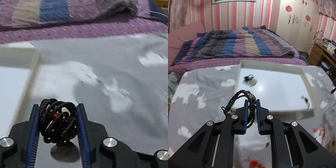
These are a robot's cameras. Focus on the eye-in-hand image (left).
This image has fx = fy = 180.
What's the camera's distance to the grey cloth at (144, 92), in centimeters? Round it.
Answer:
30 centimeters
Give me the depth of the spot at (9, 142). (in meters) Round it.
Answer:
0.07 meters
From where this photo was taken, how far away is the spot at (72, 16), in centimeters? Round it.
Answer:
90 centimeters
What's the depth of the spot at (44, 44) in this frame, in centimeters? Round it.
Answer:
37 centimeters
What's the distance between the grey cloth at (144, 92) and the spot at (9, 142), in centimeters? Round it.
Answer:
26 centimeters
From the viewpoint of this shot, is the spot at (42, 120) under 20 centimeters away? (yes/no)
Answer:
yes
